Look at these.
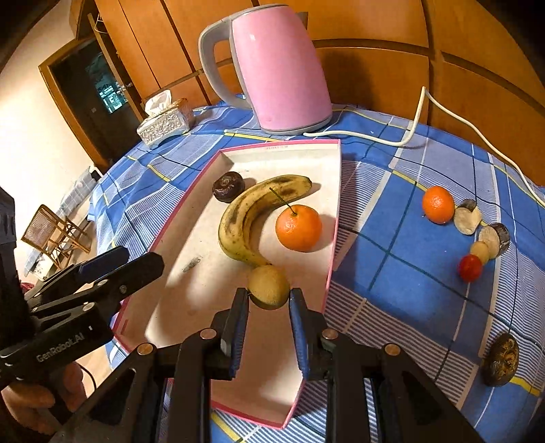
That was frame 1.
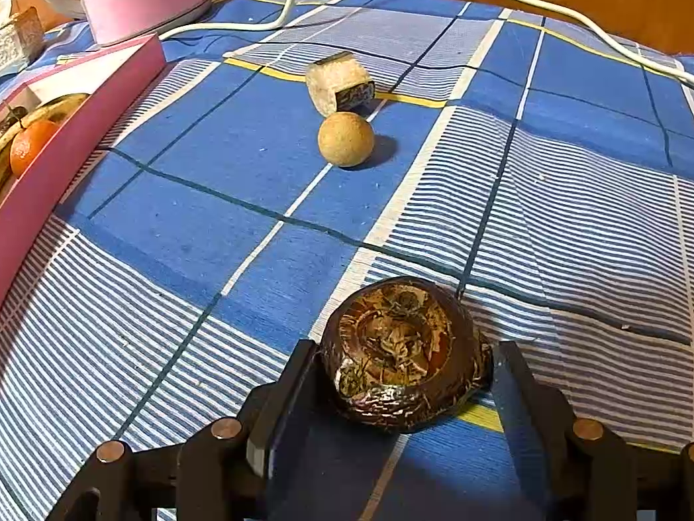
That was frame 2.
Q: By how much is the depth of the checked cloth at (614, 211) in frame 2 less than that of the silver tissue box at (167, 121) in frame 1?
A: 341 millimetres.
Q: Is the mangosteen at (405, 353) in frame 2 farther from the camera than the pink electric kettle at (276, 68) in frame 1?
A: No.
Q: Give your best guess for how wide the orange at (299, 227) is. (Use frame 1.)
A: Roughly 40 millimetres.
